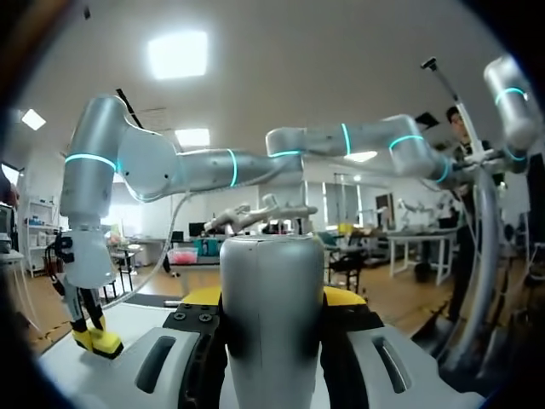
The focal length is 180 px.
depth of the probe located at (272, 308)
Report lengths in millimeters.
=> around 68 millimetres
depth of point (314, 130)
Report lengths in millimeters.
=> around 488 millimetres
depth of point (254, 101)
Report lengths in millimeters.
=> around 2127 millimetres
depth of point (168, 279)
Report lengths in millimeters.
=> around 2949 millimetres
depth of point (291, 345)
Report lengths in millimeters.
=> around 67 millimetres
